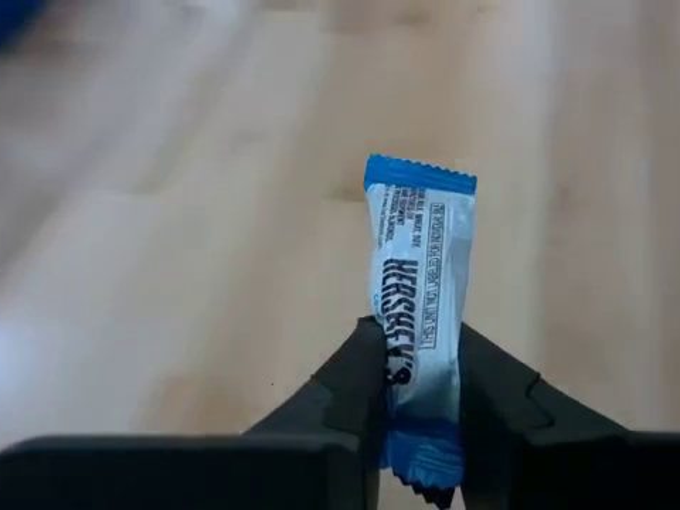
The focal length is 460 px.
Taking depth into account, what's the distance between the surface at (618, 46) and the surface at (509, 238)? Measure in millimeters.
143
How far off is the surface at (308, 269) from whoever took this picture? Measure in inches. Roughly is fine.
7
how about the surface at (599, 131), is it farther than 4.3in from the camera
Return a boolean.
True
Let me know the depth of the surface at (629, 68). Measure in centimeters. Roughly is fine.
23
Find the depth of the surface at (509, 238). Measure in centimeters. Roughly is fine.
18
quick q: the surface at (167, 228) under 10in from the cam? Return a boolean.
True
